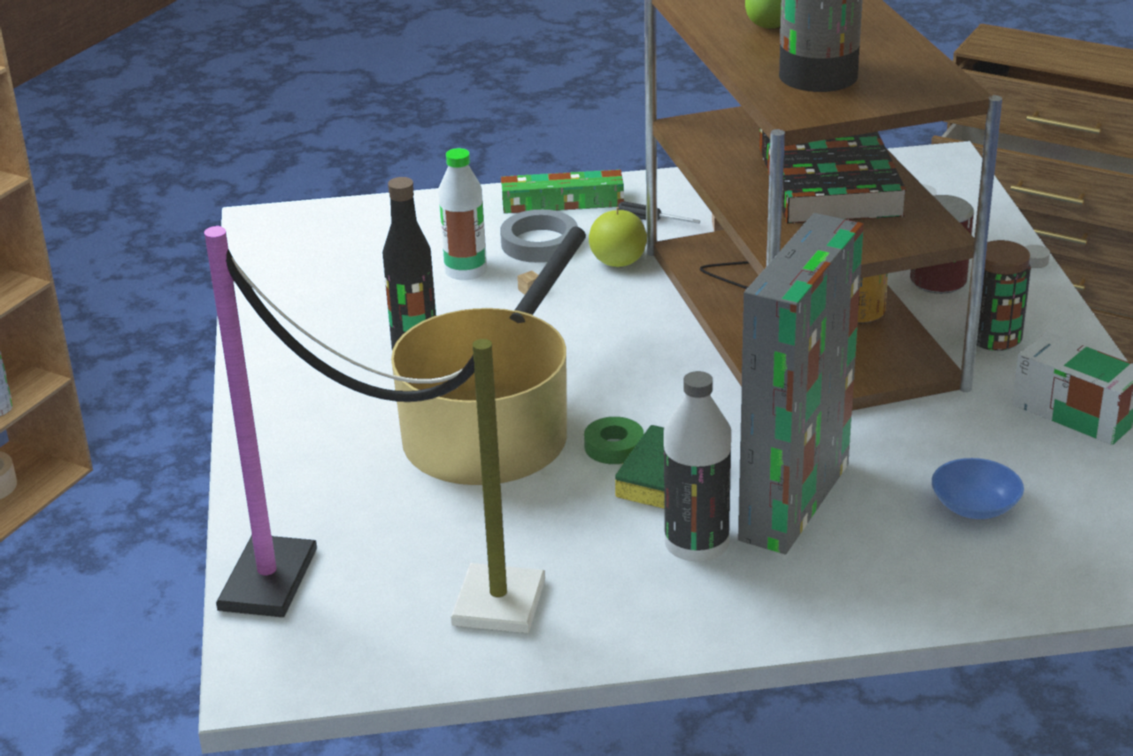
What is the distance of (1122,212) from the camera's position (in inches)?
140.08

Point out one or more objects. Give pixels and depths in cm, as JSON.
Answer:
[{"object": "screwdriver", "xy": [642, 212], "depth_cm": 261.0}, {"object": "book", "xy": [838, 179], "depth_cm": 220.2}]

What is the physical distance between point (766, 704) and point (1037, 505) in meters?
1.102

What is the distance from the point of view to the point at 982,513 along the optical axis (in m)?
1.995

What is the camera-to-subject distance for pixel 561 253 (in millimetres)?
2273

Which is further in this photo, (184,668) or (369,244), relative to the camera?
(184,668)

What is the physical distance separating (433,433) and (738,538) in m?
0.360

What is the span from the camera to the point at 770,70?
6.935 ft

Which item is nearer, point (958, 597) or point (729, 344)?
point (958, 597)

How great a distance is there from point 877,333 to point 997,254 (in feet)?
0.571

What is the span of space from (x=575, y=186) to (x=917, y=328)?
1.847ft

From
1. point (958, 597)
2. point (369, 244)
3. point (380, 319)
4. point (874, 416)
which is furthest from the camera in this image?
point (369, 244)

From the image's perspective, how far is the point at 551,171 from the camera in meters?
4.685

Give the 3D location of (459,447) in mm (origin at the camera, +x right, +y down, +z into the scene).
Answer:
(-119, 77, 2082)

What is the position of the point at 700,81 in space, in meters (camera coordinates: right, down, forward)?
(0.366, -0.811, 5.110)

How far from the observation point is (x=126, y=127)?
4974mm

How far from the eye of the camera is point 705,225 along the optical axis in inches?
102.45

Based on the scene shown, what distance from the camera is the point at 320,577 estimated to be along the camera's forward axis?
198.1 cm
